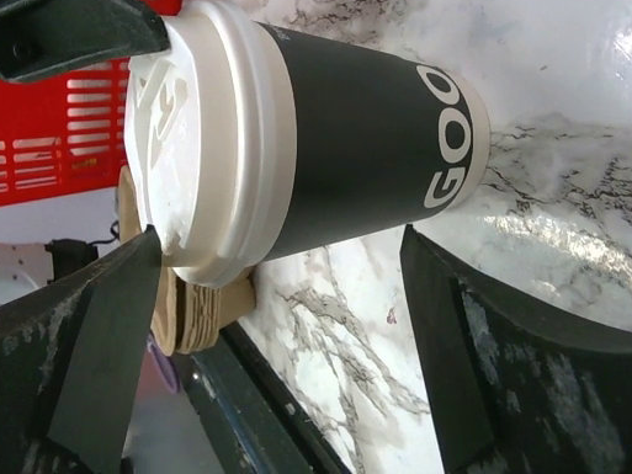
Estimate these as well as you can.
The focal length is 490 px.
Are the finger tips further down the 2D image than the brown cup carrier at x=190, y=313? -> No.
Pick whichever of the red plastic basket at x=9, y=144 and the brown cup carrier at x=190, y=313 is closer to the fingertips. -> The brown cup carrier.
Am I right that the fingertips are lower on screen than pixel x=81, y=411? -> No.
